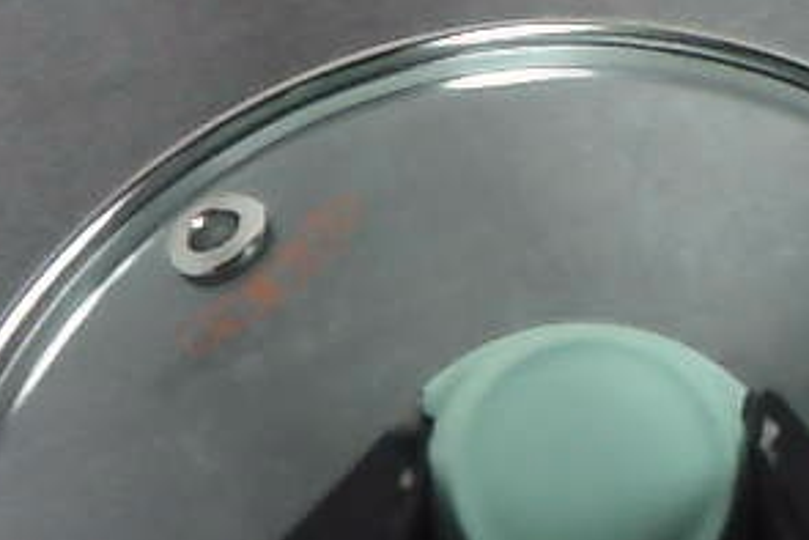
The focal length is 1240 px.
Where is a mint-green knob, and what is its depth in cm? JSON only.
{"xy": [585, 439], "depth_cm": 10.8}
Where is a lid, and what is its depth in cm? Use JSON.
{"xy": [86, 475], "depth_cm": 15.9}
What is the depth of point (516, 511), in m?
0.104
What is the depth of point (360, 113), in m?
0.175
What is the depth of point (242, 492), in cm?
16.6
